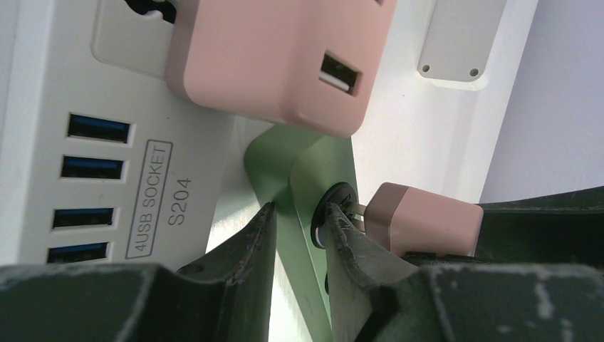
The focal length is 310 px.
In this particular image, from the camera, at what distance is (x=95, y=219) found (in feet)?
0.251

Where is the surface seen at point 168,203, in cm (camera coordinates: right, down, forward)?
(-3.8, 0.9, 8.7)

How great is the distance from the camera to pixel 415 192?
0.136m

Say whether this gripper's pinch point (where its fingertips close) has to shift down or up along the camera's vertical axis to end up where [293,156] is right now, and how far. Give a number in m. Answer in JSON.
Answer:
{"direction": "up", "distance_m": 0.024}

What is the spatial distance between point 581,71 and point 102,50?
2.403 ft

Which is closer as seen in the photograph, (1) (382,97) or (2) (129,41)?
(2) (129,41)

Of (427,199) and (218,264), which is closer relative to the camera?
(218,264)

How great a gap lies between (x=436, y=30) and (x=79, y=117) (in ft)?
0.825

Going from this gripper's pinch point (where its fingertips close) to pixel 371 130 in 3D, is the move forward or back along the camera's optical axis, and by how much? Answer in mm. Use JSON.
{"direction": "forward", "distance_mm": 72}

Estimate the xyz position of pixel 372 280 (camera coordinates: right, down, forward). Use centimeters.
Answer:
(1.3, 2.1, 6.0)

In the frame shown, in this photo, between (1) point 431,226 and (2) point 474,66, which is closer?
(1) point 431,226

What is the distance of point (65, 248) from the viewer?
74 millimetres

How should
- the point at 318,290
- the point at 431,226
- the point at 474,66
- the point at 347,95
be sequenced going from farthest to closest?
the point at 474,66
the point at 318,290
the point at 431,226
the point at 347,95

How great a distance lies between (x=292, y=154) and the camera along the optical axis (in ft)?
0.416

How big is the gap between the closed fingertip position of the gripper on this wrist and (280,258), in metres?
0.048

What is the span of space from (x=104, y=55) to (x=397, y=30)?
0.193m

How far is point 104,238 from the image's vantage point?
7.7 centimetres

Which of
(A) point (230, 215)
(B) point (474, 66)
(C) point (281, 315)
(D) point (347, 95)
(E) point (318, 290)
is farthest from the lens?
(B) point (474, 66)

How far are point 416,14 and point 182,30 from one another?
205 millimetres

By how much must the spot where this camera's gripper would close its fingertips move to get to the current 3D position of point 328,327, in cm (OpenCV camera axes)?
(1.8, 8.4, 4.9)

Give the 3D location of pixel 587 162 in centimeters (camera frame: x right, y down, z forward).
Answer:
(52.4, -1.7, 55.9)

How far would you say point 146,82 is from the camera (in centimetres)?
7.3

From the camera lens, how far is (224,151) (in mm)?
96

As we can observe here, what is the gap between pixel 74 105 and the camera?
0.065 m

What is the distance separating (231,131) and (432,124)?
26.6cm

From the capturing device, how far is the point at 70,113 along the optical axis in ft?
0.213

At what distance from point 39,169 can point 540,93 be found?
29.16 inches
